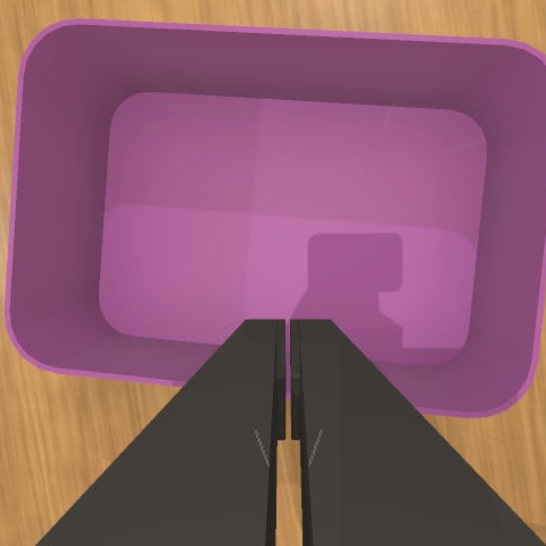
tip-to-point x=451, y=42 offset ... right: 0.06m, then up: 0.05m, then forward: 0.12m
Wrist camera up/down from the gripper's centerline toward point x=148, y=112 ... up
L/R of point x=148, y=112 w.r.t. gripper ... left
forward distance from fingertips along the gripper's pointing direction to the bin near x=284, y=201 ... 0.17m
